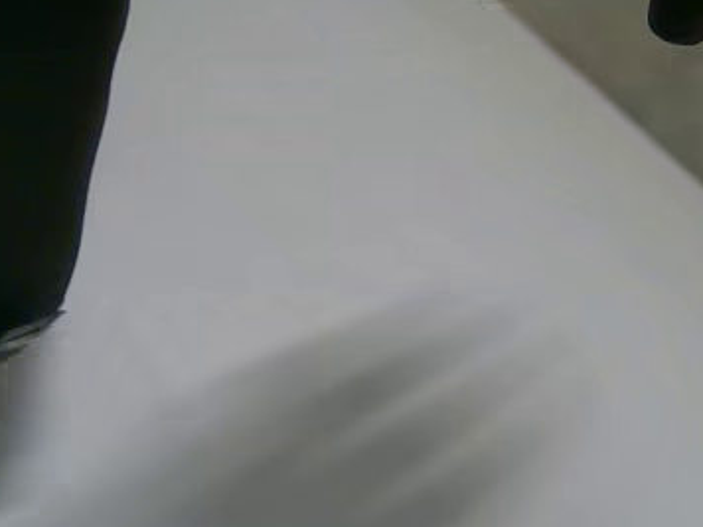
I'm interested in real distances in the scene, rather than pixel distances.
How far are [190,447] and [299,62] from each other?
0.27 metres

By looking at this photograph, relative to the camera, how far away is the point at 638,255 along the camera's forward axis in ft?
1.60

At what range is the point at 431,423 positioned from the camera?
0.30 m

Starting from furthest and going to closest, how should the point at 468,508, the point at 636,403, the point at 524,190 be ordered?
the point at 524,190
the point at 636,403
the point at 468,508

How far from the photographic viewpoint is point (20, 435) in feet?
0.76

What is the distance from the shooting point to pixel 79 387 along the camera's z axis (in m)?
0.25

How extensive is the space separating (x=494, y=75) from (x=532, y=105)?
0.04 metres

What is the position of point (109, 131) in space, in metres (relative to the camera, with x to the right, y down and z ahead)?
(-0.100, -0.056, 0.340)

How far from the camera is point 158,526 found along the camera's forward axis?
22.9cm

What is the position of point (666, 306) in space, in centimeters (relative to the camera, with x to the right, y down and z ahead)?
(19.1, 2.6, 45.3)

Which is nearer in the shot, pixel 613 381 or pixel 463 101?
pixel 613 381

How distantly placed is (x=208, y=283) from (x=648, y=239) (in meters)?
0.33

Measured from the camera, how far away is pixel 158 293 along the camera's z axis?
0.29 meters

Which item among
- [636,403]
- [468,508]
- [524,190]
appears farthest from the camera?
[524,190]

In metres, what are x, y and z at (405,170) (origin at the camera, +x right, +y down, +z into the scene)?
(0.031, -0.051, 0.425)

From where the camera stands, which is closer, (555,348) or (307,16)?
(555,348)

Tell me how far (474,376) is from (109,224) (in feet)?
0.52

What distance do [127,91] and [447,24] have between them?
33.6 centimetres

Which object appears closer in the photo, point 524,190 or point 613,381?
point 613,381

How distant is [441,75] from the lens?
54.5 cm

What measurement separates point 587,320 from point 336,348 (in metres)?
0.16

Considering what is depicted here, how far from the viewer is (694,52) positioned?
0.64 metres

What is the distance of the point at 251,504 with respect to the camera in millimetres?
245
